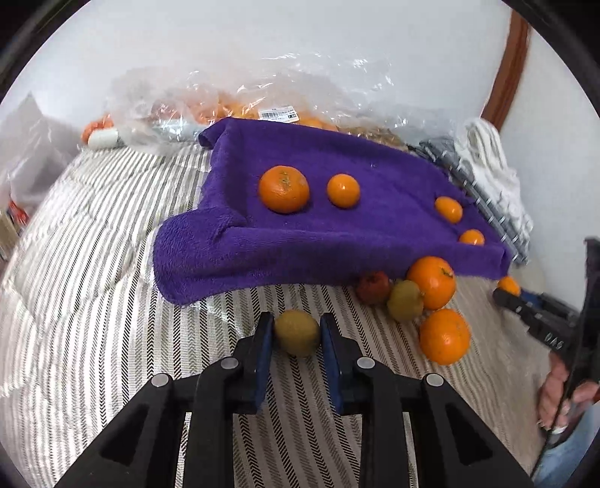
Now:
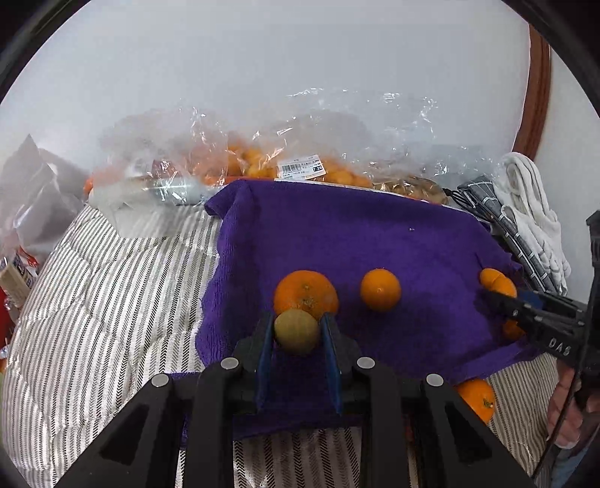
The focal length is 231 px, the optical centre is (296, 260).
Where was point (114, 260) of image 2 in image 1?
[117, 180]
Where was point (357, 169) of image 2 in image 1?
[327, 118]
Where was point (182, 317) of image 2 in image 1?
[181, 207]
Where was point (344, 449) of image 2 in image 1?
[325, 304]
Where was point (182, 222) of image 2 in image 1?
[176, 152]
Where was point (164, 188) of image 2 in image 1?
[162, 127]
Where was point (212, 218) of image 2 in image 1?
[203, 148]
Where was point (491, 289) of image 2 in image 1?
[446, 215]
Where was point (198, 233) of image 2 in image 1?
[192, 158]
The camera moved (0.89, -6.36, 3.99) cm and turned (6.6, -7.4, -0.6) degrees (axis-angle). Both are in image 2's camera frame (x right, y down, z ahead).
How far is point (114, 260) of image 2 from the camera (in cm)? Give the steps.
Same point in image 1: (117, 180)
Lens distortion: too large to triangulate
Depth by eye: about 17.0 cm
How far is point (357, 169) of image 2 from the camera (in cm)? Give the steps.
Same point in image 1: (327, 118)
Lens distortion: too large to triangulate
Depth by eye: about 29.2 cm
